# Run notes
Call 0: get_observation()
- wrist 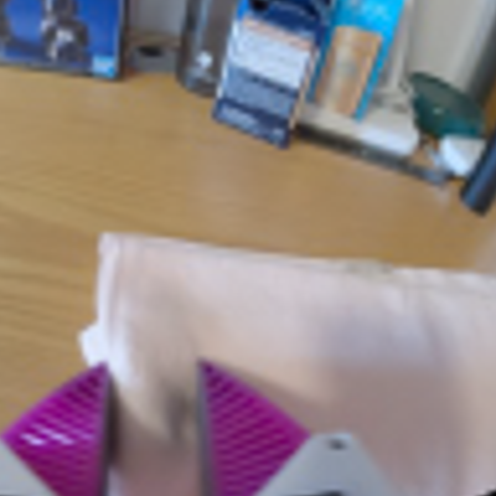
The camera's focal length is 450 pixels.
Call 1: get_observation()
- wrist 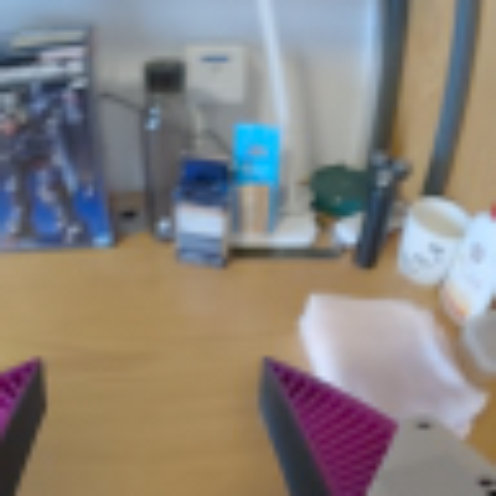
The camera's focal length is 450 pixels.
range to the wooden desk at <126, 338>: 51.0 centimetres
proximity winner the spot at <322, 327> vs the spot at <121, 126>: the spot at <322, 327>
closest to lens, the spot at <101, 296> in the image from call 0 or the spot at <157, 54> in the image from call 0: the spot at <101, 296> in the image from call 0
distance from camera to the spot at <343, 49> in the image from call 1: 69.7 centimetres
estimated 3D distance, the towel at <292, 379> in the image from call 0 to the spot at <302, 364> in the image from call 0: 1.2 centimetres
